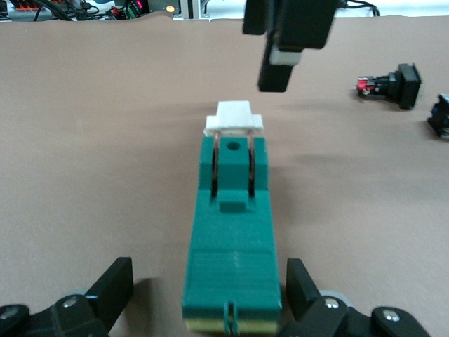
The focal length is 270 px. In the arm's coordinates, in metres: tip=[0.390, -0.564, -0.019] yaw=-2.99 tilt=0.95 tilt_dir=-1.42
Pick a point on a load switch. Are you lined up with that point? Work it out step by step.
Load switch: pixel (232, 232)
Going straight down, the gripper lands at: (209, 274)
Gap right in the picture ≈ 0.014 m
Gap up in the picture ≈ 0.002 m
Picture right, in the arm's axes = (cos(yaw), sin(yaw)) = (cos(-2.99), sin(-2.99)) = (-0.989, -0.151)
Picture up, in the arm's axes = (-sin(yaw), cos(yaw)) = (0.151, -0.989)
Move = gap right · picture right + gap up · picture up = 0.014 · (-0.989, -0.151) + 0.002 · (0.151, -0.989) = (-0.014, -0.004) m
Target = tip + move = (0.390, -0.564) + (-0.014, -0.004) = (0.376, -0.568) m
Distance to move = √((-0.014)² + (-0.004)²) = 0.015 m
Lined up (within 0.02 m)? 0.015 < 0.02, so yes
